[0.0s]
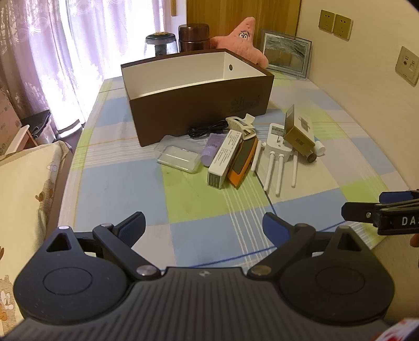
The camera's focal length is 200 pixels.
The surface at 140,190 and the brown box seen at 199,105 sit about 21.0 centimeters from each other.
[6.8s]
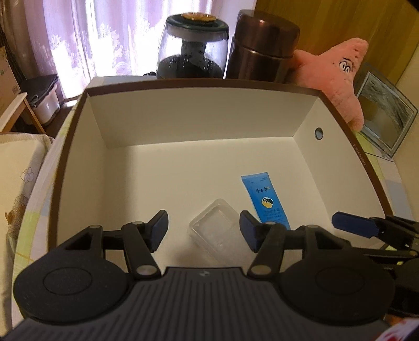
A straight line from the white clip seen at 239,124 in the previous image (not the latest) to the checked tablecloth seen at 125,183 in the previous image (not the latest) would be 26.4 centimeters long.
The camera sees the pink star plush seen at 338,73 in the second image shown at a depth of 28.1 centimeters.
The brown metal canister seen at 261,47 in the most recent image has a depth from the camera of 25.5 centimeters.
